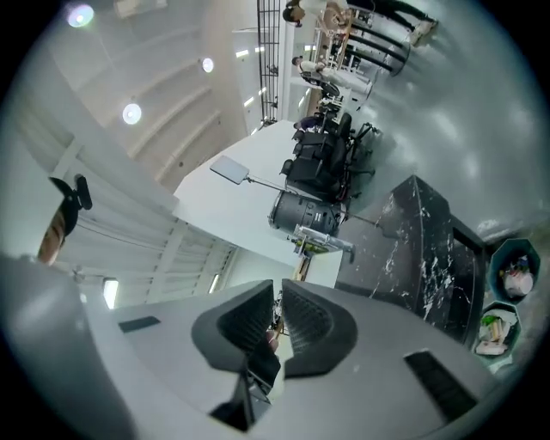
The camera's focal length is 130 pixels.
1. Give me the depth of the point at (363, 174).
The point at (363, 174) sits about 1.55 meters away.
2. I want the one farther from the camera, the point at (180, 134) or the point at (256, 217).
Looks like the point at (180, 134).
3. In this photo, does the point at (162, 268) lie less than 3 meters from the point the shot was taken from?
Yes.
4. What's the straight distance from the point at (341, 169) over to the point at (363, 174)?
About 0.39 meters apart.
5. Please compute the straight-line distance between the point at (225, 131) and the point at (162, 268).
Just about 7.53 meters.
